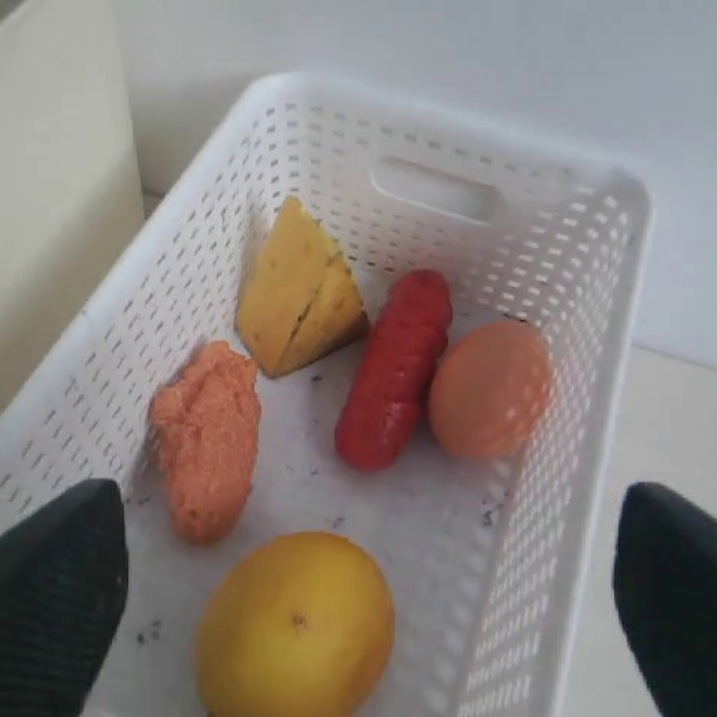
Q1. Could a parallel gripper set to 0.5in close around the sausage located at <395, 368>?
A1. no

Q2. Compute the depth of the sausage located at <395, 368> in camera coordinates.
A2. about 10.6in

